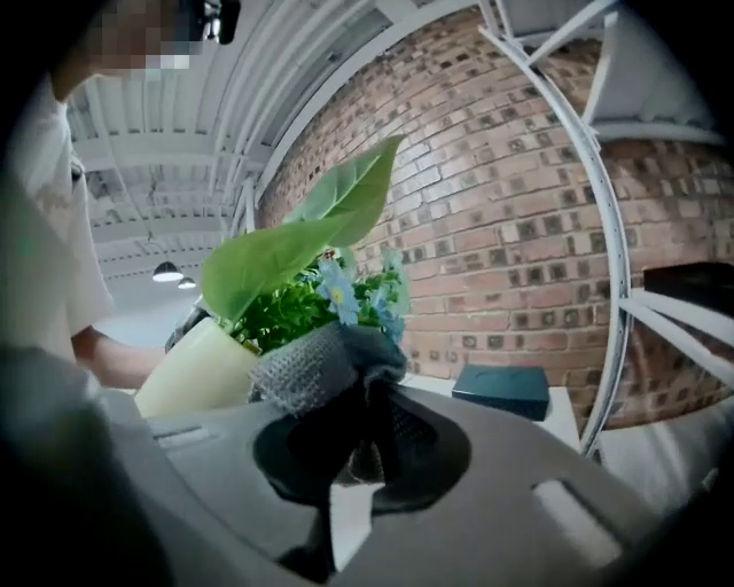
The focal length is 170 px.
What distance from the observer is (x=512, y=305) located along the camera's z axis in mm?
397

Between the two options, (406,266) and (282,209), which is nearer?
(406,266)

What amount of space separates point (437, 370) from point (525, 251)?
0.48 metres

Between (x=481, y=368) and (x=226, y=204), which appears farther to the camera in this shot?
(x=226, y=204)

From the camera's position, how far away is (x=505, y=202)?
1.195ft

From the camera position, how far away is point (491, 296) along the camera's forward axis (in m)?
0.43

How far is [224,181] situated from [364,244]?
96.71 inches

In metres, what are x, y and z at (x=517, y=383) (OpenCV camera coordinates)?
(0.379, 0.225, 0.331)

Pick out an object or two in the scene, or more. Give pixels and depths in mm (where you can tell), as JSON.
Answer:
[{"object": "white table", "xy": [563, 414]}, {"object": "brick wall", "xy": [505, 228], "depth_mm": 379}, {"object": "grey cloth", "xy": [312, 370]}, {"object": "cream pot", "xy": [192, 375]}, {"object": "dark box", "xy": [502, 392], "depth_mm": 324}]

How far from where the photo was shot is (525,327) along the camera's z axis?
0.38m

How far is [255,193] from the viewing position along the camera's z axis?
156.7cm

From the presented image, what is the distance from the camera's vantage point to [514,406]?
289 millimetres

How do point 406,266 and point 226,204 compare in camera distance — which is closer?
point 406,266

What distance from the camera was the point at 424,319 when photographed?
0.59 metres

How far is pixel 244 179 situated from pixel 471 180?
222.9 centimetres

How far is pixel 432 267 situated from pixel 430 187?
0.874 ft

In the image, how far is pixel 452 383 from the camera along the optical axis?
520mm

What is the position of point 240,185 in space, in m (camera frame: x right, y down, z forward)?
(-1.578, -1.352, 1.628)
